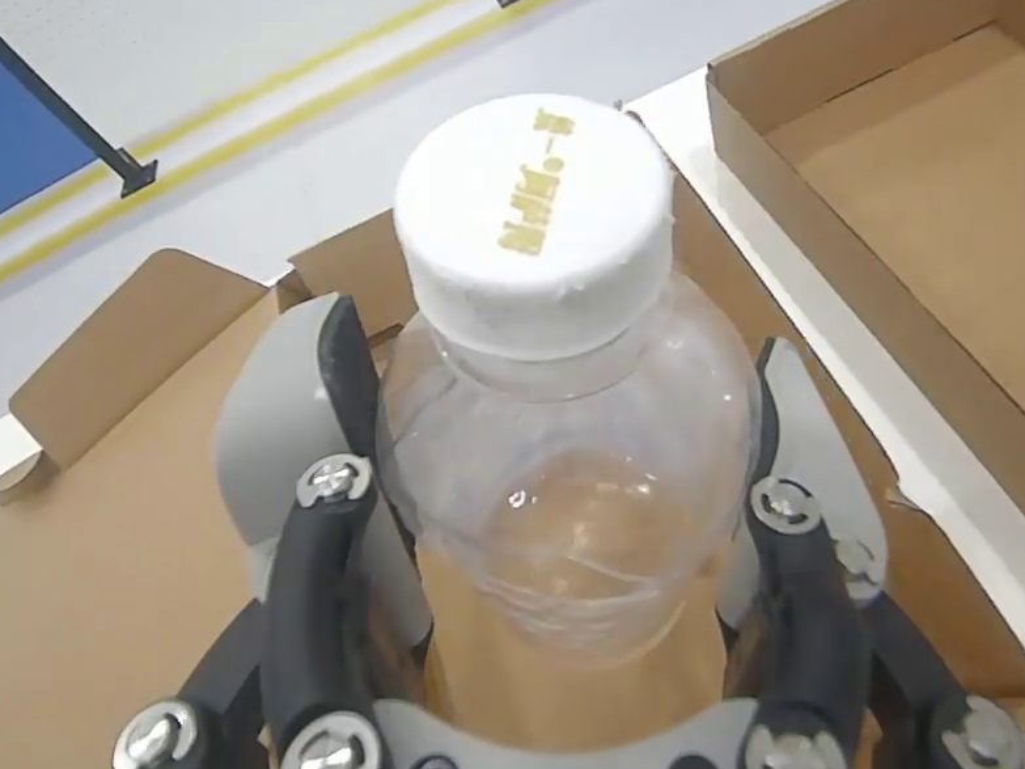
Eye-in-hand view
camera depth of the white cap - 3.1 inches
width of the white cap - 1.4 inches
